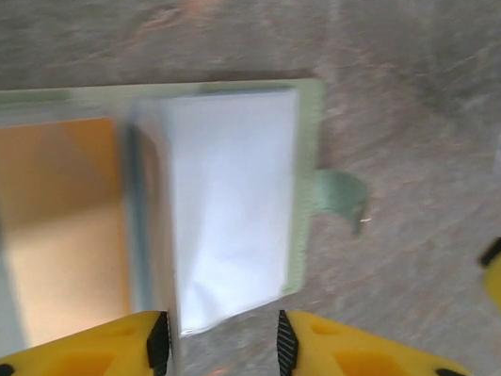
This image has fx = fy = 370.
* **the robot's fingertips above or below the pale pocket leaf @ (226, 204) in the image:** below
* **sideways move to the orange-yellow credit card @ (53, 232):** left: 5.3 centimetres
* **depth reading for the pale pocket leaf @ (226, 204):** 14.5 centimetres
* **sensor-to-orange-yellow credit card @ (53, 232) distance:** 11.5 centimetres
